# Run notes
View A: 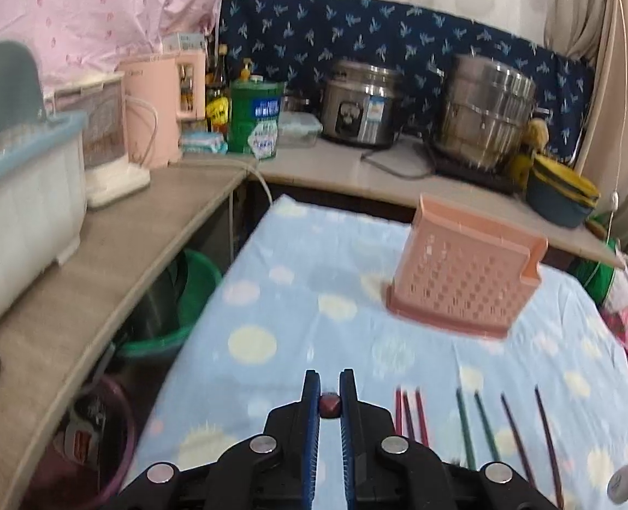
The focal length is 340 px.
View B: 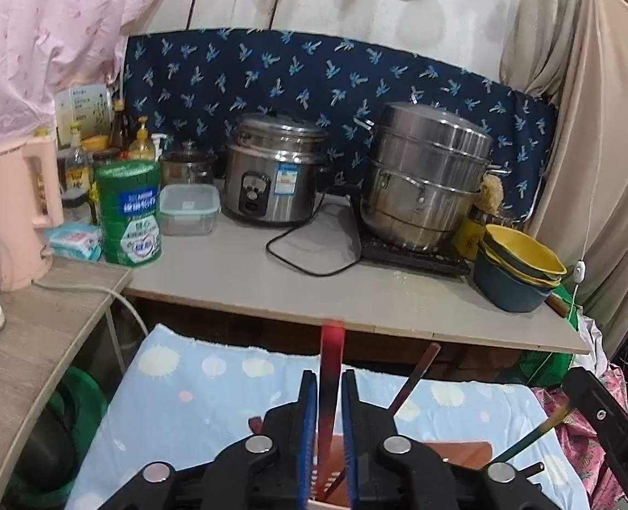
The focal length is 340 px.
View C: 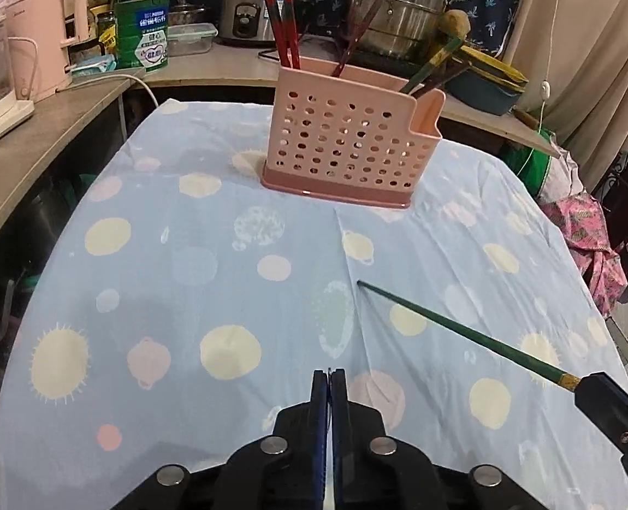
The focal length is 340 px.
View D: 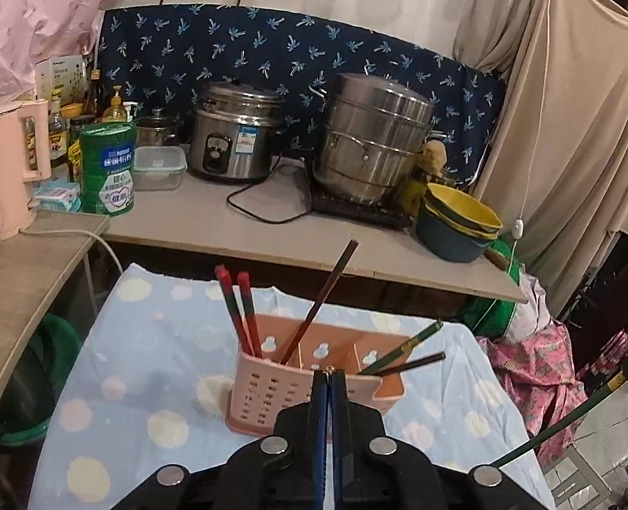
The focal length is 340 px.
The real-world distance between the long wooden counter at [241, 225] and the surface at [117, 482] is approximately 56.4 cm.
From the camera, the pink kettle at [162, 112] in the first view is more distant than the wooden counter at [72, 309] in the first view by 29.5 cm.
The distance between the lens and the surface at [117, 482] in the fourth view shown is 24.7 cm.
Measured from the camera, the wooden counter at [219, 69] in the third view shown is 65.4 cm away.
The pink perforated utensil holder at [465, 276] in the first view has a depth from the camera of 37.0 cm.
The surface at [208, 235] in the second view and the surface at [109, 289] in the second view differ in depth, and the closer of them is the surface at [109, 289] in the second view.
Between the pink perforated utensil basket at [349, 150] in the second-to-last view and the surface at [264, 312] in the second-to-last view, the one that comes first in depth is the surface at [264, 312] in the second-to-last view.
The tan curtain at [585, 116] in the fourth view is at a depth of 88.6 cm.
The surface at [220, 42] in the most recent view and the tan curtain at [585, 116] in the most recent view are 132.7 cm apart.
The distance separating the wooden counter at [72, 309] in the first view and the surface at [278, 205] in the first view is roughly 42.6 cm.
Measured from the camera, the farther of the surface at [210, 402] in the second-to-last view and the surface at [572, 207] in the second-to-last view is the surface at [572, 207] in the second-to-last view.
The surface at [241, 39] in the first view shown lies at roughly 109.3 cm from the camera.
